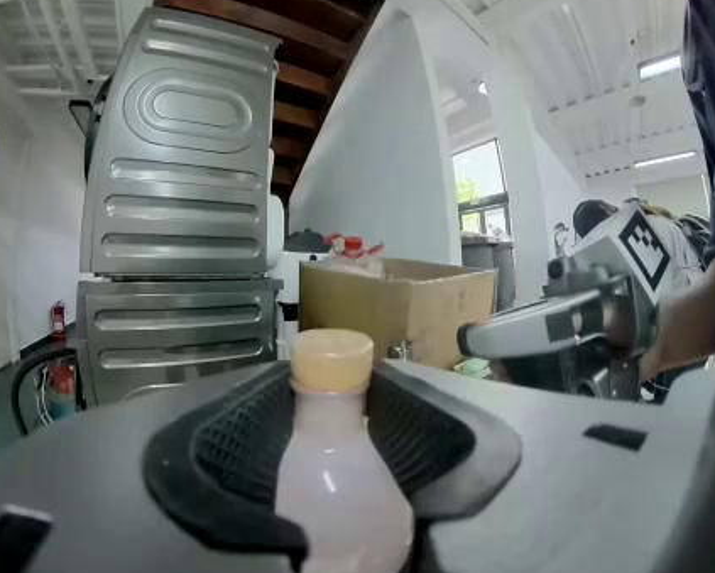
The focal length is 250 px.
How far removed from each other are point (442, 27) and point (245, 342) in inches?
80.19

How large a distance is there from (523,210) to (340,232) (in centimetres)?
130.4

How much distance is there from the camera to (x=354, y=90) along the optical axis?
1.513 metres

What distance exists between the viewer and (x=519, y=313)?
0.185 m

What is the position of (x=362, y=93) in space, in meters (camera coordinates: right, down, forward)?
(0.063, -1.325, 1.455)

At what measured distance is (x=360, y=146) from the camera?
1539mm

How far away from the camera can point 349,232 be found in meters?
1.734

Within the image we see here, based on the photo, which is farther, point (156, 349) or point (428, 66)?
point (428, 66)

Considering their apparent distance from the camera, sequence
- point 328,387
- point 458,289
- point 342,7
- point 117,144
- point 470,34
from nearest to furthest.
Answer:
point 328,387, point 117,144, point 458,289, point 342,7, point 470,34

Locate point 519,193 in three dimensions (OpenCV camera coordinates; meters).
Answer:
(1.146, -0.602, 1.557)

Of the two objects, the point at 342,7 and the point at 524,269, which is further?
the point at 524,269

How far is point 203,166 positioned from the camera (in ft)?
1.767

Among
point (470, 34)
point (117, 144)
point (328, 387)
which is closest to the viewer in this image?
point (328, 387)

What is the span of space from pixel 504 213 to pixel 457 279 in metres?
6.173

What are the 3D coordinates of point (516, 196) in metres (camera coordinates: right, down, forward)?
(1.129, -0.585, 1.579)

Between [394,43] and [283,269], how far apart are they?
61.40 inches

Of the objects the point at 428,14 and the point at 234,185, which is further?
the point at 428,14

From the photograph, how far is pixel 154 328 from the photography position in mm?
508

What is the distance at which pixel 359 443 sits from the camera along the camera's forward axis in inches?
4.06

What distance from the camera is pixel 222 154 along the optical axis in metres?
0.564

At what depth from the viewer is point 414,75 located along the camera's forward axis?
3.625ft

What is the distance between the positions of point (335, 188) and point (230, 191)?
4.378ft

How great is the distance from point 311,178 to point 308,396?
228.8cm
